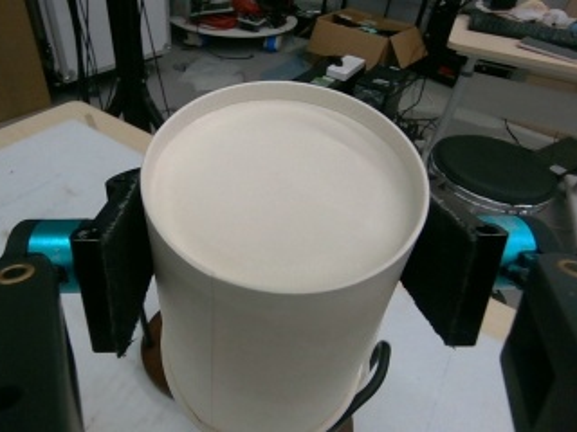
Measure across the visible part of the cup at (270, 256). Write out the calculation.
True size ≈ 5.1 cm
Edge pixels: (154, 256), (408, 256)
Apparent size = 408 − 154 = 254 px
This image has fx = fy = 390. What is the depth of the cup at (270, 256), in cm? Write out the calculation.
Depth = focal length × true size / apparent size = 390 × 5.1 / 254 = 7.8 cm
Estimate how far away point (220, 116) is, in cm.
10.3
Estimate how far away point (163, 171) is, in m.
0.090
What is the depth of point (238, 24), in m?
2.717
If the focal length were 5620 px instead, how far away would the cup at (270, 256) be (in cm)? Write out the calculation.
Depth = focal length × true size / apparent size = 5620 × 5.1 / 254 = 112.8 cm
